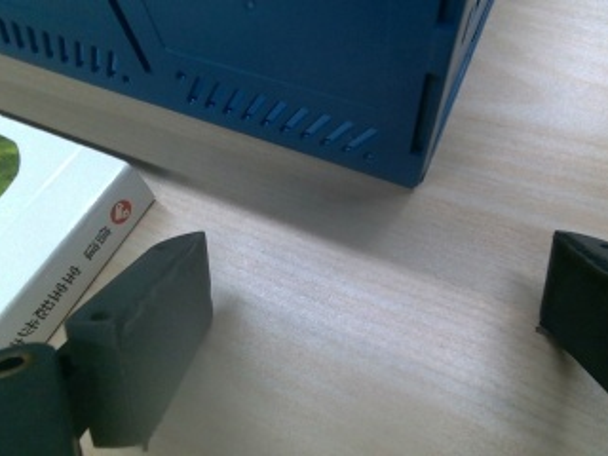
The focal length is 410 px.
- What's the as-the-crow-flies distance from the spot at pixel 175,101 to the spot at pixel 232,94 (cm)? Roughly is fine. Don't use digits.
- Three centimetres
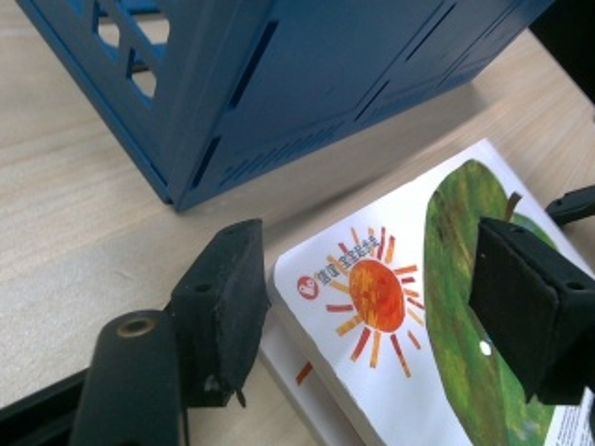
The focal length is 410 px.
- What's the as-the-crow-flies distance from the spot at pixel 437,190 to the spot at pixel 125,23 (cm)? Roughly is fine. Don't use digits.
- Thirteen centimetres
